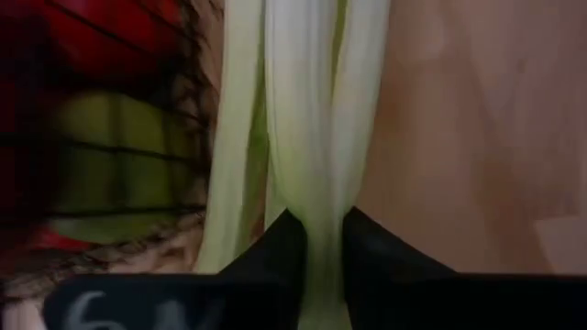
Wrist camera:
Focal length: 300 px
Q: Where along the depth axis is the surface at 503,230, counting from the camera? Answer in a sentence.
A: The distance from the camera to the surface at 503,230 is 0.116m.
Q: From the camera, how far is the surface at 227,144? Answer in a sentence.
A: The depth of the surface at 227,144 is 0.111m.
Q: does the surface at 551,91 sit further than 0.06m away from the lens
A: Yep.
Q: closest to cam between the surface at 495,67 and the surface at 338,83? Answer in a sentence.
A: Between the surface at 495,67 and the surface at 338,83, the one closer to the camera is the surface at 338,83.
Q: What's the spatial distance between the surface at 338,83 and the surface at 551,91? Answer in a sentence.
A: distance from the surface at 338,83 to the surface at 551,91 is roughly 0.088m
